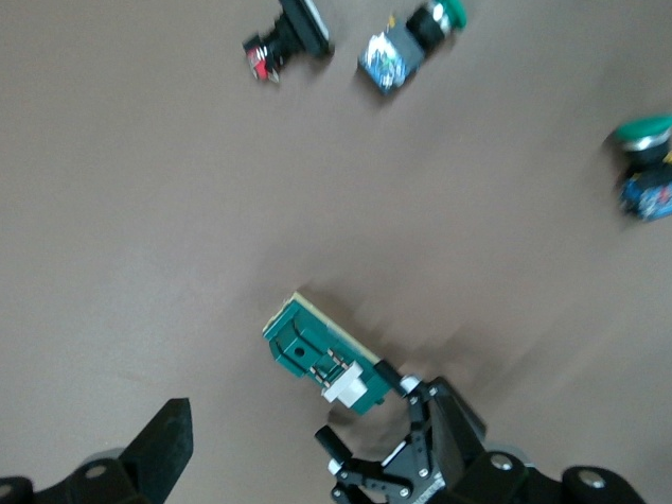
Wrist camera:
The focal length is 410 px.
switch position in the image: column 316, row 358
